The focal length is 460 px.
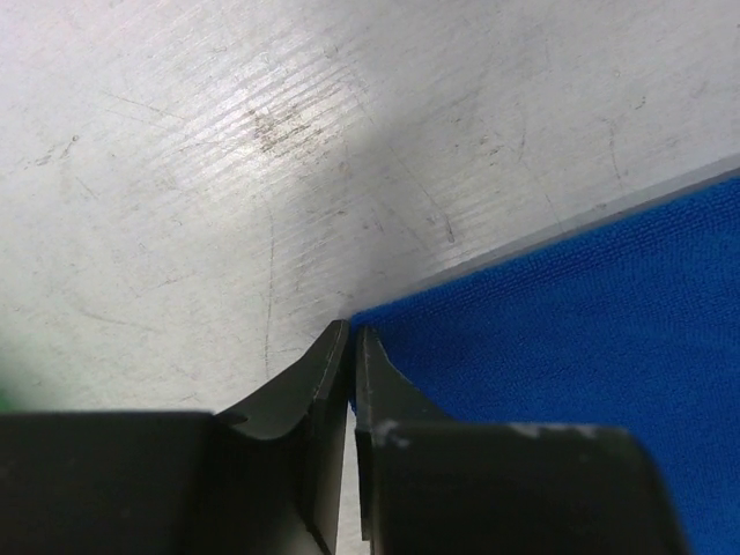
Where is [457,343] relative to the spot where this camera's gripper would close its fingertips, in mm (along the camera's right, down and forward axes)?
(35, 3, 1)

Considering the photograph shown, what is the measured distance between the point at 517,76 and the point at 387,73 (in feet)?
0.111

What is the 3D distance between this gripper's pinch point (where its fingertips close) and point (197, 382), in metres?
0.062

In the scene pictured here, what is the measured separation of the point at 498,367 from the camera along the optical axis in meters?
0.153

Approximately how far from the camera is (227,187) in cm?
13.4

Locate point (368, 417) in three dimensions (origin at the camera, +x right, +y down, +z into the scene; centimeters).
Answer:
(0.0, 2.3, 7.6)

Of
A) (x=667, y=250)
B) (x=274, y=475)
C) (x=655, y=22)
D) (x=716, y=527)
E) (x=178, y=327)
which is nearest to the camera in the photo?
(x=274, y=475)

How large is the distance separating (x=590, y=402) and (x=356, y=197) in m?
0.108

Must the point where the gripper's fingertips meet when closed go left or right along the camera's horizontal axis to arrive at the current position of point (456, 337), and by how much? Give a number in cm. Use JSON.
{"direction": "right", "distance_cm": 3.4}

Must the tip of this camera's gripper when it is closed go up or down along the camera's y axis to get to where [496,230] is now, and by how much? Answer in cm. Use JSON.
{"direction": "up", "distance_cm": 3.3}

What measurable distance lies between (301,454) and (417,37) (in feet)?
0.341

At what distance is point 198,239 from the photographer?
141mm

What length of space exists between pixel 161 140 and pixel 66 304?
2.72 inches

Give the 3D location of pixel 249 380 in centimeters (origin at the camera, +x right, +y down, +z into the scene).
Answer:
(-4.3, 3.5, 16.3)

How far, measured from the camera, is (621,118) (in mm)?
121

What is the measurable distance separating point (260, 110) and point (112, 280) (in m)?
0.075

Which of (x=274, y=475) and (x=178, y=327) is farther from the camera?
(x=178, y=327)

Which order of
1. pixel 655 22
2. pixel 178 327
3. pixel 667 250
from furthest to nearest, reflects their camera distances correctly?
pixel 178 327
pixel 667 250
pixel 655 22

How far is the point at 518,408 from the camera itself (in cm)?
16.0

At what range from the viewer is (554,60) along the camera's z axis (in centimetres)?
11.6

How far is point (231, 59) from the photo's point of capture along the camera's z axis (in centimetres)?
11.9

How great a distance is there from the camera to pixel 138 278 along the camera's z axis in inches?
5.80

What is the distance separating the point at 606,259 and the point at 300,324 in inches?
3.84

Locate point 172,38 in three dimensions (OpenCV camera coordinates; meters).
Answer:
(-0.051, -0.064, 0.118)

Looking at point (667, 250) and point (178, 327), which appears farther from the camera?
point (178, 327)

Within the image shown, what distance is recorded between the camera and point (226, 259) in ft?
0.470
